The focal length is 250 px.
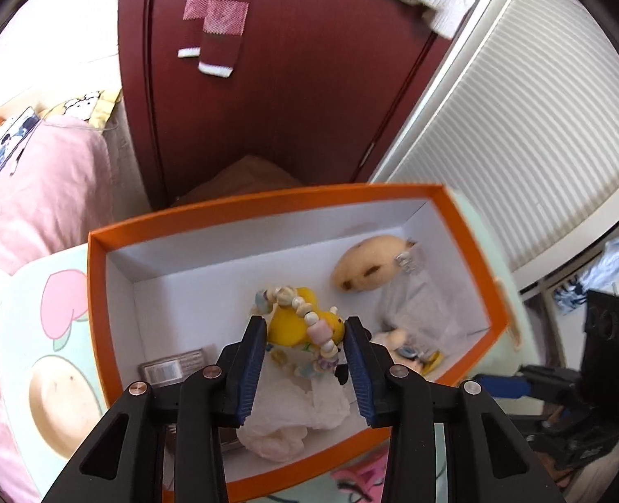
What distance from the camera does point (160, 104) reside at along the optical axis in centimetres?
45.2

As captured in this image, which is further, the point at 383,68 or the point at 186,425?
the point at 383,68

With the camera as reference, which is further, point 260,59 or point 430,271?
point 260,59

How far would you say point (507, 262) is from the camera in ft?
1.612

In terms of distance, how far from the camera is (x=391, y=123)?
2.311ft

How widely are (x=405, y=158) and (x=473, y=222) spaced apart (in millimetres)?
568

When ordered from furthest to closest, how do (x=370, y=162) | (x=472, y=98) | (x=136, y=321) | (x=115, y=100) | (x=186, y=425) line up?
(x=370, y=162)
(x=472, y=98)
(x=115, y=100)
(x=136, y=321)
(x=186, y=425)

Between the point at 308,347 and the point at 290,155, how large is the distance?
723mm

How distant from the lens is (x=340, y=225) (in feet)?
0.606

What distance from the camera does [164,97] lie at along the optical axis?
440 mm

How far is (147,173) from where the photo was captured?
600mm

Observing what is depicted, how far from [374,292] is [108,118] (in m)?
0.579

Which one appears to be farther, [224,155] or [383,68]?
[224,155]

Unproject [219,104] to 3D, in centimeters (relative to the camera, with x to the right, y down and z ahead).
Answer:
(-21.8, -36.4, 51.8)

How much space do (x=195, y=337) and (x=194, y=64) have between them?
1.843 feet

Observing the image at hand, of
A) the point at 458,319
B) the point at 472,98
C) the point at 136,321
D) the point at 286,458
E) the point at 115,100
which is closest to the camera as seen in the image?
the point at 286,458

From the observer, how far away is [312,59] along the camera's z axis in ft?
1.558

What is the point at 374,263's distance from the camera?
14.3 cm

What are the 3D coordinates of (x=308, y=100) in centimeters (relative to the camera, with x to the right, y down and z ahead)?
(0.0, -40.1, 58.3)

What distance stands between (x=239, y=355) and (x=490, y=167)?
0.695 metres

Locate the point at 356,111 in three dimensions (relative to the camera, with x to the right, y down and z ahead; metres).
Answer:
(0.141, -0.412, 0.652)

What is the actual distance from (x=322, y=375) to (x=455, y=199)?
1.024 ft

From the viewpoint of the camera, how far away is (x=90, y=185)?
0.294 meters
